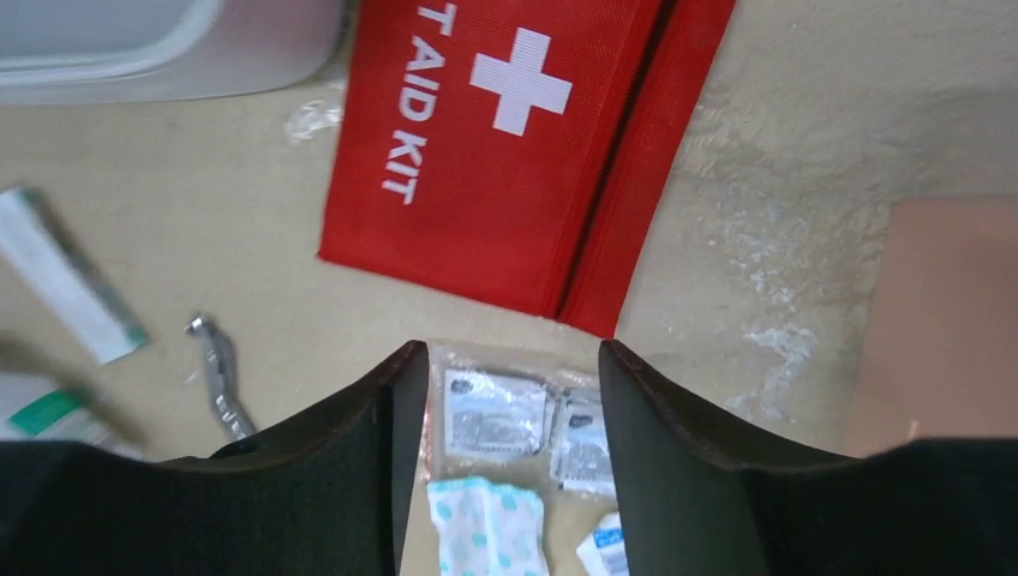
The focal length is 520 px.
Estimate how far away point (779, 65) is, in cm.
20.3
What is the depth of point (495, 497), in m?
0.272
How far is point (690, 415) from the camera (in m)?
0.090
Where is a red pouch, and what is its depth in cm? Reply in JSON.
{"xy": [521, 99], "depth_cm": 19.3}
